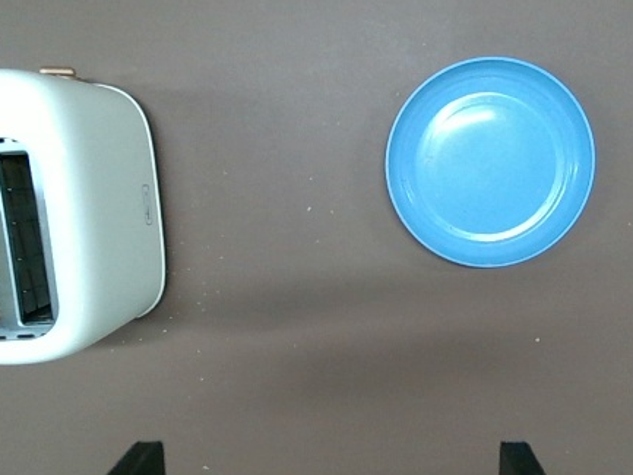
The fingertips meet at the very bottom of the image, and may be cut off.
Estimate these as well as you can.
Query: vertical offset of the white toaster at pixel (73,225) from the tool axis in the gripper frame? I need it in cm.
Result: The gripper should go 4.9 cm up.
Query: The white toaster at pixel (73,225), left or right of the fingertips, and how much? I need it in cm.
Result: 21.0 cm to the left.
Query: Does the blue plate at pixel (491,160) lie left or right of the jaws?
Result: Right, as far as I can tell.
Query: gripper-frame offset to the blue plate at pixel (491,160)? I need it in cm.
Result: It's 12.8 cm to the right, 10.4 cm up and 40.1 cm forward.
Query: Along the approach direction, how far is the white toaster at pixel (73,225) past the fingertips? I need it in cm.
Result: Something like 25.8 cm.
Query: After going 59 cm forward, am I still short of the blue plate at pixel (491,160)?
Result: No.
